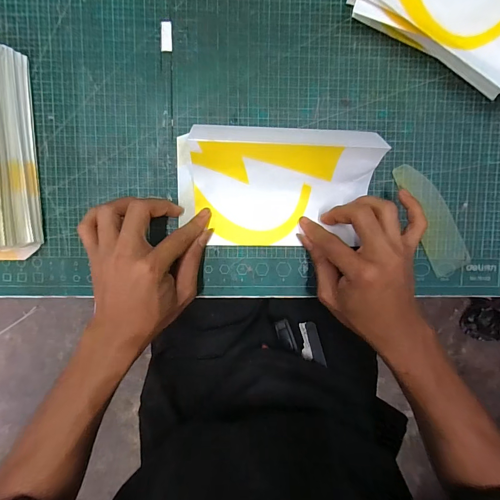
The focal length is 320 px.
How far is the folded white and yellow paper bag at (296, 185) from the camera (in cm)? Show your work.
Edges: (177, 140), (389, 149)
Physical span ≈ 20.8 cm
Span in the image = √((389 − 177)² + (149 − 140)²) = 212 px
Depth = focal length × physical span ÷ span in the image = 320 × 20.8 ÷ 212 = 31.4 cm
